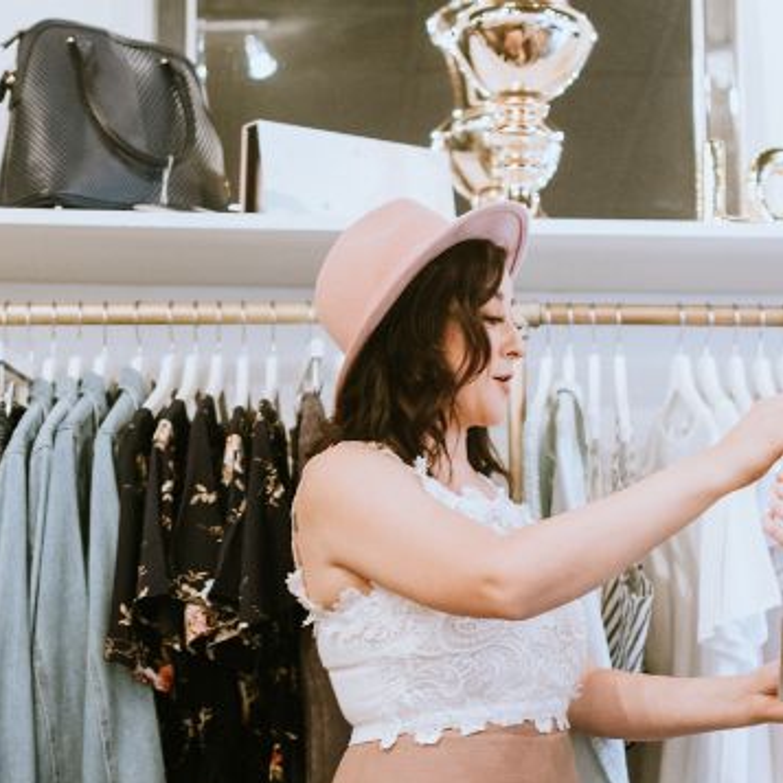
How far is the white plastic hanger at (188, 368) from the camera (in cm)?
268.4
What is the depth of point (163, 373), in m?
2.658
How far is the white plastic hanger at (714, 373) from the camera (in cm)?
271.1
